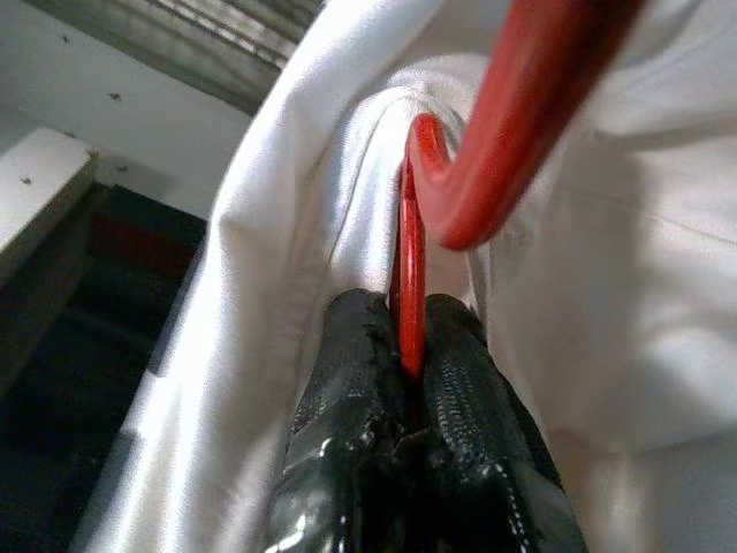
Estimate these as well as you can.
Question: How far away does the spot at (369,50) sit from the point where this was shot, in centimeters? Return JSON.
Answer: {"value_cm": 10}

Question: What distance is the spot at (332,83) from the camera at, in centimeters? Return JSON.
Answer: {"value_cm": 10}

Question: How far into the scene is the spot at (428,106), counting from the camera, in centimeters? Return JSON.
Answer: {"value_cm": 10}

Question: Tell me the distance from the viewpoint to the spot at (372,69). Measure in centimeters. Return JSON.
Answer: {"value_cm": 10}

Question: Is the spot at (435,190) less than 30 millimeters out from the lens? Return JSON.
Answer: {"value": false}

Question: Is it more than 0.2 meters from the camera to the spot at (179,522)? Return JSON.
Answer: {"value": false}

